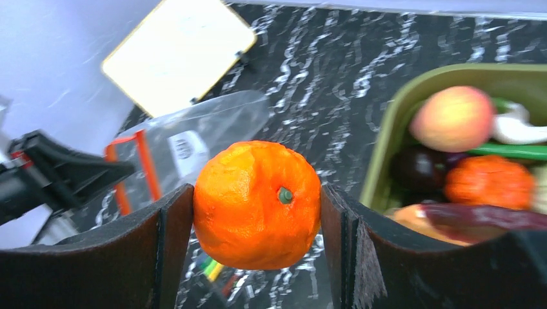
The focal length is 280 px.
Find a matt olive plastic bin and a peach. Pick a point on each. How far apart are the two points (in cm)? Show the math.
Matt olive plastic bin: pixel (511, 82), depth ~ 28.2 cm
Peach: pixel (453, 121), depth ~ 28.1 cm
Offset in the image plane ~ 7.3 cm
Depth offset = 28.2 - 28.1 = 0.1 cm
Straight-line distance = sqrt(offset in the image plane**2 + depth offset**2) = sqrt(7.3**2 + 0.1**2) = 7.3 cm
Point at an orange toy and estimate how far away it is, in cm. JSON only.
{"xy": [489, 180], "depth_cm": 29.1}
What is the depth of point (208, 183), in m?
0.133
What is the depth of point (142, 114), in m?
0.729
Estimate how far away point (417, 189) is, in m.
0.328
